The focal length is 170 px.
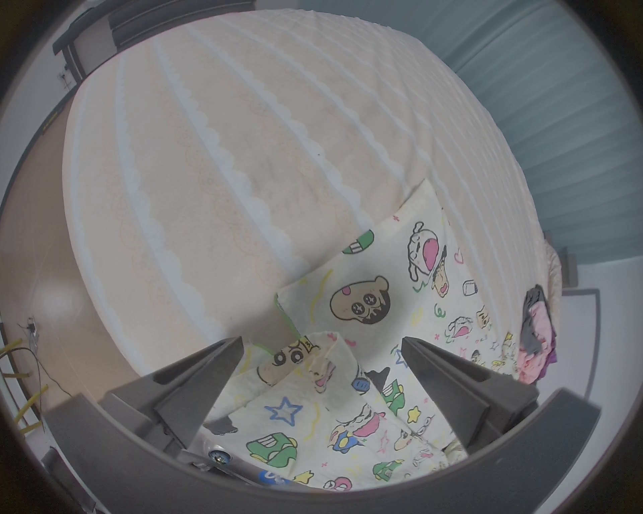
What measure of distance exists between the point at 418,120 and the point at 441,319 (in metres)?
0.297

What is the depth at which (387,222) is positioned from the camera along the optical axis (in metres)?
0.162

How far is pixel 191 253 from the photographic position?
106 millimetres

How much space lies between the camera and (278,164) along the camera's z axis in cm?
13.6

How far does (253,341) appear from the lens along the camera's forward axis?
0.113 m

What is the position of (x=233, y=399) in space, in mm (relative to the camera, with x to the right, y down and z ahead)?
(-55, 90, 84)

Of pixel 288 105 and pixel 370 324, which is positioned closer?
pixel 370 324

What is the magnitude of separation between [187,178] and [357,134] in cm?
17.5

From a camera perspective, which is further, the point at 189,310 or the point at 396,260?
the point at 396,260

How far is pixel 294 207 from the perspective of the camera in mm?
136

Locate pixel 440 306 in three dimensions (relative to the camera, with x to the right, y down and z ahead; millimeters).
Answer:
(137, 56, 171)

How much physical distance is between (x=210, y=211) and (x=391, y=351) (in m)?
0.175

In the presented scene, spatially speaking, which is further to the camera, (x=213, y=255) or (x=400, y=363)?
(x=400, y=363)

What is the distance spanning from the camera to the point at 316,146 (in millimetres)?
149

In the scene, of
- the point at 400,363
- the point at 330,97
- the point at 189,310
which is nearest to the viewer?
the point at 189,310

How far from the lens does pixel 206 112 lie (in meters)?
0.119

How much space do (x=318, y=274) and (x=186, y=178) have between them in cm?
13.3

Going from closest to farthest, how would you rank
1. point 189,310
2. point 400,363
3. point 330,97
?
point 189,310
point 400,363
point 330,97

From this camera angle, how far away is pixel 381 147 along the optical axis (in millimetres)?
176

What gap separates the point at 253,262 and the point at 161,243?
0.237 ft

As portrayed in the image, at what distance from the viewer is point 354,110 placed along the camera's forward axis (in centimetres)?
17.2

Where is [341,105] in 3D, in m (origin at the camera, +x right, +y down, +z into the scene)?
(0.025, -0.183, 0.167)

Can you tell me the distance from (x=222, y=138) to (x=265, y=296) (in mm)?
142
